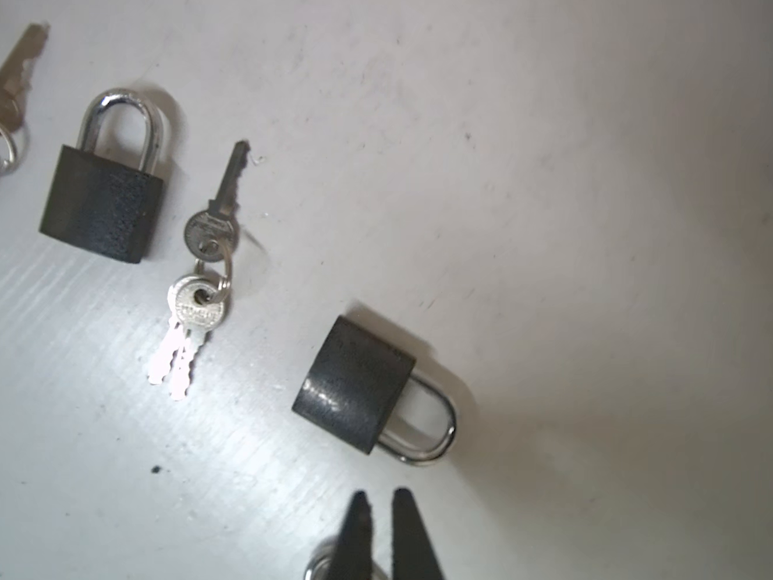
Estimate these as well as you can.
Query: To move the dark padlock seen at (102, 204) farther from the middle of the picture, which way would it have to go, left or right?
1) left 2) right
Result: 1
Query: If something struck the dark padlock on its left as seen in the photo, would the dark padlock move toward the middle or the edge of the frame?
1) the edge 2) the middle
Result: 2
